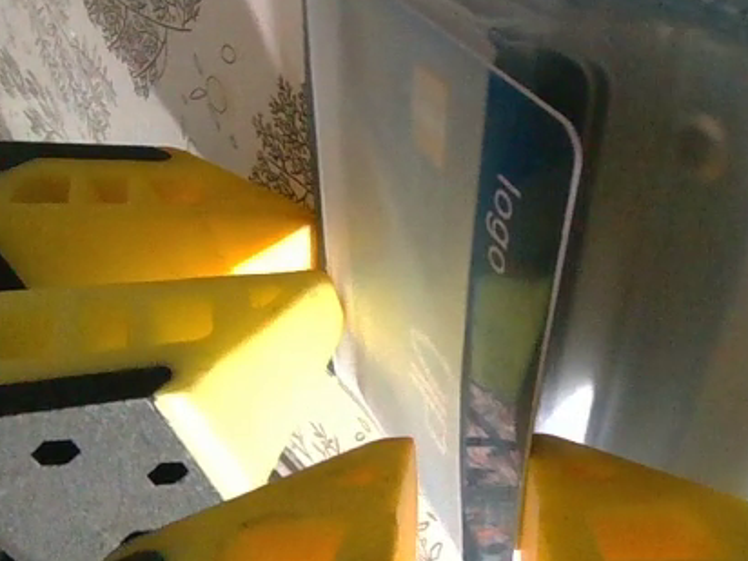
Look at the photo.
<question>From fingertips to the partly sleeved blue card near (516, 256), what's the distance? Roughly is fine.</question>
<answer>3 cm</answer>
